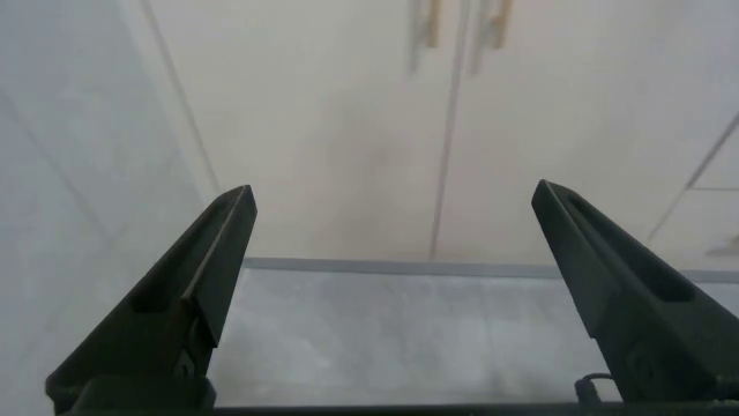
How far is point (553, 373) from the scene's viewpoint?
703mm

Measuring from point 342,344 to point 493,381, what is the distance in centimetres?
29.1

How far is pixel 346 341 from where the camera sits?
0.75 meters

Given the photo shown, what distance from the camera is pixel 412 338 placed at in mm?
750

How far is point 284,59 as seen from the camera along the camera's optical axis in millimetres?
476

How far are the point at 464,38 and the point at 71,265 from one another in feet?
1.68

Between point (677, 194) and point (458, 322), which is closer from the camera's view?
point (677, 194)

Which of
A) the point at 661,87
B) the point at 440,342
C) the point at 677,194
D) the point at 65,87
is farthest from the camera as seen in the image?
the point at 440,342

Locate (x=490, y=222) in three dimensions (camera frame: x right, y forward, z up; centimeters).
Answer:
(21.0, 65.0, -2.0)

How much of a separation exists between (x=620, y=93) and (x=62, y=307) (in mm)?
707

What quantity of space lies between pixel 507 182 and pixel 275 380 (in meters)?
0.54

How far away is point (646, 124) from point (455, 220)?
0.985ft

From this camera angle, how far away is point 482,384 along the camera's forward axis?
0.69 meters

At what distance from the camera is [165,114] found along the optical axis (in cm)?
55.1

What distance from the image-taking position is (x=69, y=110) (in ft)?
1.30

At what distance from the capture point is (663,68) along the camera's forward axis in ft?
1.53

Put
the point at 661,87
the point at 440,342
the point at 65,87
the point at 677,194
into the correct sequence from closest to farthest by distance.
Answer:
the point at 65,87
the point at 661,87
the point at 677,194
the point at 440,342

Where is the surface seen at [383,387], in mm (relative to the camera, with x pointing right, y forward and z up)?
(29, 690, -323)

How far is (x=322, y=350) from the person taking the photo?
29.06 inches

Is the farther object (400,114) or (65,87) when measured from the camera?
(400,114)

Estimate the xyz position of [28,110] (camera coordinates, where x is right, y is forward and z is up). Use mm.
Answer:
(-320, 354, 94)

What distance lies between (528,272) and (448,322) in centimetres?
21.2

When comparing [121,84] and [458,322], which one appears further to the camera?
[458,322]
